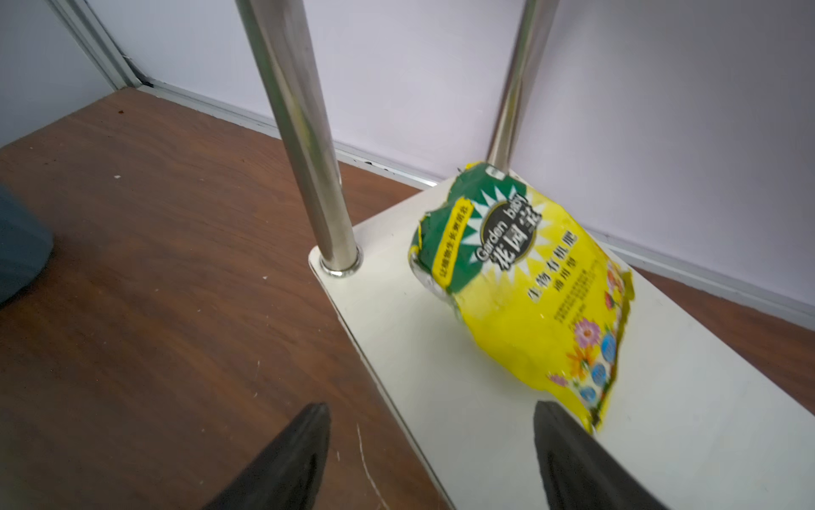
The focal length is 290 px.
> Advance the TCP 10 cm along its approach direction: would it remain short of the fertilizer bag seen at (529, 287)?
no
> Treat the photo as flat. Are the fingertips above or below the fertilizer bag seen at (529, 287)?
below
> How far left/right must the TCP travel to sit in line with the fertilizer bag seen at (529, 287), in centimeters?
6.3 to the right
